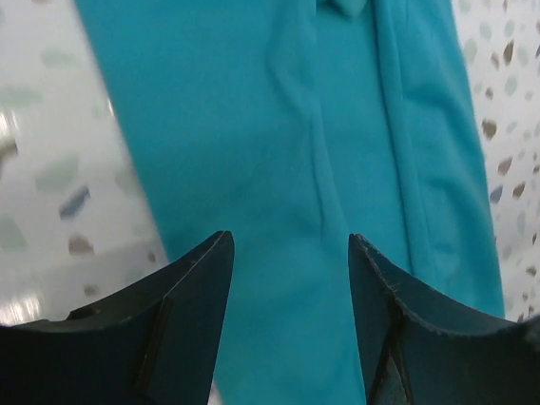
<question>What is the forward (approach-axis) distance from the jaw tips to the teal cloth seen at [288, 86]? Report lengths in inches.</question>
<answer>4.0 in.</answer>
